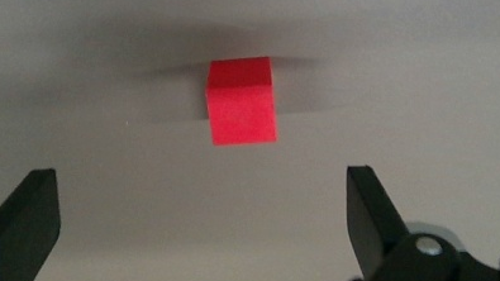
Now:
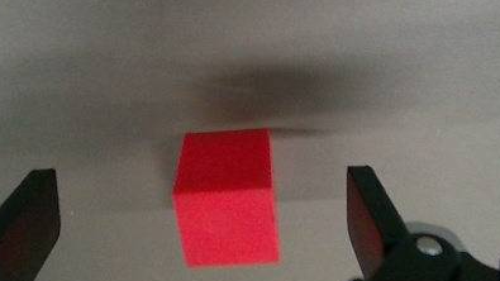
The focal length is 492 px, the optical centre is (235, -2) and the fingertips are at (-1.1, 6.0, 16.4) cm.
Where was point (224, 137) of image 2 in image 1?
[237, 62]
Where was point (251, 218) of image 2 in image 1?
[258, 107]
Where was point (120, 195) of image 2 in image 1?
[159, 108]
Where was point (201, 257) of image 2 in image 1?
[222, 137]
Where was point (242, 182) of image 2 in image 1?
[250, 83]
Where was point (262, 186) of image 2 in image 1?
[266, 84]
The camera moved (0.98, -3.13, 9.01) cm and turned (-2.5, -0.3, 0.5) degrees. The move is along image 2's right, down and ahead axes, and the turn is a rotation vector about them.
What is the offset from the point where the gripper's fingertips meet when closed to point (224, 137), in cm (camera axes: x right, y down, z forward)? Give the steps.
Match in image 1: (237, 62)
Lens distortion: small
Corrected for the turn = (237, 62) rotated by (2.5, 0.3, -0.5) degrees = (240, 40)
Disparity in y = 40 - 137 = -97 px
Pixels from centre = 40 - (-2) = 42 px
Depth = (focal length * move down - pixels from centre * move ahead) / disparity = (492 * (-3.13) - 42 * 9.01) / (-97) = (-1539.96 - 378.42) / (-97) = -1918.38 / (-97) = 19.8 cm
Right of the camera = (x - centre x) * depth / focal length = (224 - 235) * 19.8 / 492 = -0.4 cm
Down from the camera = (y - centre y) * depth / focal length = (137 - (-2)) * 19.8 / 492 = 5.6 cm
From the fingertips = (right, down, depth) - fingertips = (-0.4, 5.6, 19.8) - (-1.1, 6.0, 16.4) = (0.7, -0.4, 3.4) cm
Between the fingers? no
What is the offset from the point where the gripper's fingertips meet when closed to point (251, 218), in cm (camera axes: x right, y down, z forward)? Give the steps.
Match in image 1: (258, 107)
Lens distortion: small
Corrected for the turn = (258, 107) rotated by (2.5, 0.3, -0.5) degrees = (261, 84)
Disparity in y = 84 - 218 = -134 px
Pixels from centre = 84 - (-2) = 86 px
Depth = (focal length * move down - pixels from centre * move ahead) / disparity = (492 * (-3.13) - 86 * 9.01) / (-134) = (-1539.96 - 774.86) / (-134) = -2314.82 / (-134) = 17.3 cm
Right of the camera = (x - centre x) * depth / focal length = (251 - 235) * 17.3 / 492 = 0.6 cm
Down from the camera = (y - centre y) * depth / focal length = (218 - (-2)) * 17.3 / 492 = 7.7 cm
From the fingertips = (right, down, depth) - fingertips = (0.6, 7.7, 17.3) - (-1.1, 6.0, 16.4) = (1.7, 1.7, 0.9) cm
Between the fingers? no
